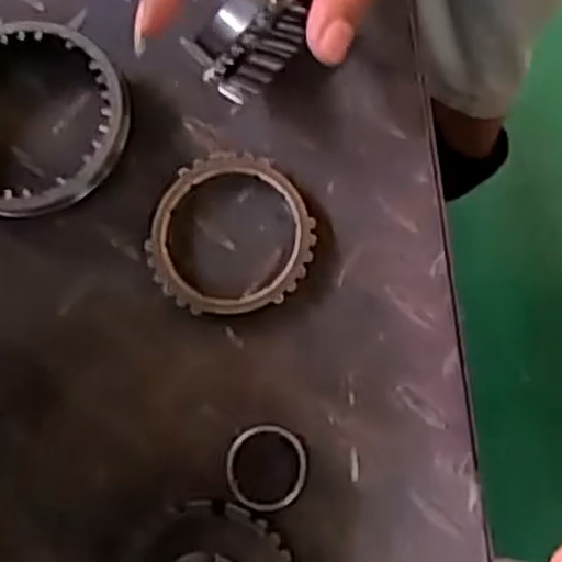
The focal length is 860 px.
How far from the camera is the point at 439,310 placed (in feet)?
1.137

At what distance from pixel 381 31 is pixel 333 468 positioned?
18.3 centimetres

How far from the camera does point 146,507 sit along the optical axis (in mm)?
334

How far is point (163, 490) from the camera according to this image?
33.5 centimetres

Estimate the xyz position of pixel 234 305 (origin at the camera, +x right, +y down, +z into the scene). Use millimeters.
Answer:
(-18, 9, 347)

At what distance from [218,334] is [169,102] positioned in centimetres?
10.3

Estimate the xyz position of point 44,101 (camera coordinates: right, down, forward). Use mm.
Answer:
(-102, -79, 383)

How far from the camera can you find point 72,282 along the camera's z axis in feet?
1.200

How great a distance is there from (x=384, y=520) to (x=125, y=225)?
6.22 inches

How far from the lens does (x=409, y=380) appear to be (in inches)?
13.58

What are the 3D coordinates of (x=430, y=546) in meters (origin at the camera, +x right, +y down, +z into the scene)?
(0.058, 0.100, 0.335)

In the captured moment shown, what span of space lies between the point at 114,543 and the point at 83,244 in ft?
0.387

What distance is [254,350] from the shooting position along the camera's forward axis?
0.354 meters

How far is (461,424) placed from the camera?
0.340 meters

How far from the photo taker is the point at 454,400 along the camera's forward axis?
34.1 cm

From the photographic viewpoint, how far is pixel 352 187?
0.360 m

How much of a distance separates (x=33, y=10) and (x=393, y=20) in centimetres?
16.2

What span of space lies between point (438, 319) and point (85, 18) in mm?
206
